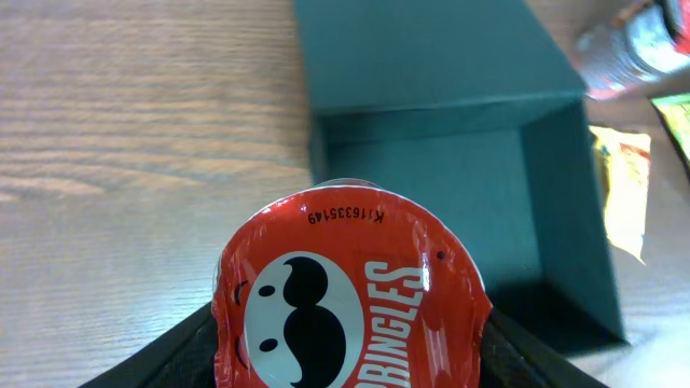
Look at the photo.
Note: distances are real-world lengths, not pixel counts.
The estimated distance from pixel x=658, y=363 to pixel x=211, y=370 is 42.9 centimetres.
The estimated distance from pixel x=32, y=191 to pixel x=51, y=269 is 6.2 centimetres.
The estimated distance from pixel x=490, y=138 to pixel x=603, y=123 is 12.4 centimetres.
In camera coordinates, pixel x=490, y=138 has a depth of 32.1 centimetres.
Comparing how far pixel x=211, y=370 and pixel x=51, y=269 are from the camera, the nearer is pixel x=211, y=370.
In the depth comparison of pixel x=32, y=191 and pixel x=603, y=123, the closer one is pixel x=32, y=191.
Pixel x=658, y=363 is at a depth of 33.1 centimetres.
